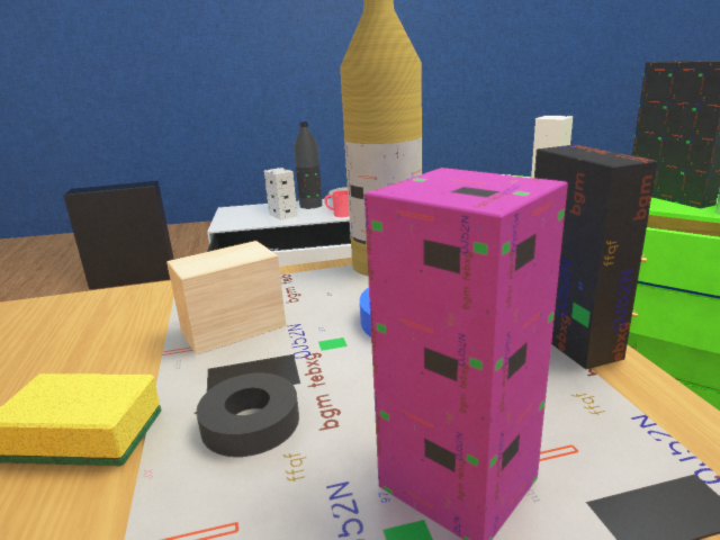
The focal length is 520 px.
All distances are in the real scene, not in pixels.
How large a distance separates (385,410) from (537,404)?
0.272 ft

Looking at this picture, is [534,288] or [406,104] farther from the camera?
[406,104]

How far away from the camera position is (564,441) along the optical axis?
0.345m

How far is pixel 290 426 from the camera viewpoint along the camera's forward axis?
0.362 metres

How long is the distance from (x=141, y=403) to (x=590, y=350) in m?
0.341

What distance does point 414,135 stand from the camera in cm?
56.5

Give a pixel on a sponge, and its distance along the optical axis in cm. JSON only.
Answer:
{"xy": [78, 419], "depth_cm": 34.0}

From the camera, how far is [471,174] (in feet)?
0.886

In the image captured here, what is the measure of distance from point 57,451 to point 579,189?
40.9 centimetres

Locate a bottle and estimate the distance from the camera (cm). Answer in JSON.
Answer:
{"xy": [379, 114], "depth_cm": 54.2}

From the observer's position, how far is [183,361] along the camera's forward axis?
0.462 metres

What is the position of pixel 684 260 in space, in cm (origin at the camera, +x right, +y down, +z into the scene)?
(71.0, -2.1, 113.8)

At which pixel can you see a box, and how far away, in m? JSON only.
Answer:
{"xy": [462, 339], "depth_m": 0.235}

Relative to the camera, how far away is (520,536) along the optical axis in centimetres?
28.0

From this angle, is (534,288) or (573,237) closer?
(534,288)

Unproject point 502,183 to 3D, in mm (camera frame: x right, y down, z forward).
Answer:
(68, -41, 249)

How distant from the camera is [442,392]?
0.254 metres

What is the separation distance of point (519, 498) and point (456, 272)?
0.512 feet

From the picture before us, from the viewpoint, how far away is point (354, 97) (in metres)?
0.546

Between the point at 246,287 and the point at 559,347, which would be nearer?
the point at 559,347

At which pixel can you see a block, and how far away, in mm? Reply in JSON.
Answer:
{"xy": [227, 295], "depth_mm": 469}
